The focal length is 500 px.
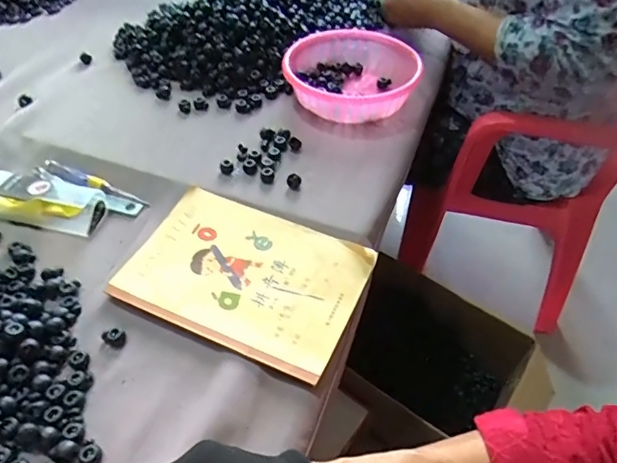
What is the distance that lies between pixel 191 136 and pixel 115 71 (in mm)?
205

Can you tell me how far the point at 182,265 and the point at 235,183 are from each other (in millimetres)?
115

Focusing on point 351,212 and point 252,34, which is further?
point 252,34

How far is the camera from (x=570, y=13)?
1.847 ft

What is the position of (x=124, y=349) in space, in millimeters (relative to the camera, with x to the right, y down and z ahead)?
(-155, 99, 417)

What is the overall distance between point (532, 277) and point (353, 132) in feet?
2.65

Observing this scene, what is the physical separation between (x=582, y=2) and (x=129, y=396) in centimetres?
61.5

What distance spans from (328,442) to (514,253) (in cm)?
68.2

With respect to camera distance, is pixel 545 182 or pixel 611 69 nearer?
pixel 611 69

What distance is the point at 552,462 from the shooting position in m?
0.32

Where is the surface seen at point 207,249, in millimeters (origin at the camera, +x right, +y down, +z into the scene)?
(-97, 17, 478)

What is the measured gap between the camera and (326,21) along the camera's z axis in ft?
2.50

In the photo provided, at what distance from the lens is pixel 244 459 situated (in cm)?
30.1

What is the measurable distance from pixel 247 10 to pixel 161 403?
544 mm

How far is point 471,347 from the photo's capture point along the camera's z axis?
2.930 ft

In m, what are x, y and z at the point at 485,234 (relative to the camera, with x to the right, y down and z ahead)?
(0.405, 0.007, 1.133)

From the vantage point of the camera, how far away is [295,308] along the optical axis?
1.419ft

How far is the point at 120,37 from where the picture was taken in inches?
29.36

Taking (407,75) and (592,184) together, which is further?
(592,184)

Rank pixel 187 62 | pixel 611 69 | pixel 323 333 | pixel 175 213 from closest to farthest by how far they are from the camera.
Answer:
pixel 323 333 < pixel 175 213 < pixel 611 69 < pixel 187 62

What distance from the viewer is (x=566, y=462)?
1.044ft

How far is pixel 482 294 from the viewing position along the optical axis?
4.219 ft

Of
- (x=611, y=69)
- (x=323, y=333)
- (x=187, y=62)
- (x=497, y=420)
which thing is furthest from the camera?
(x=187, y=62)
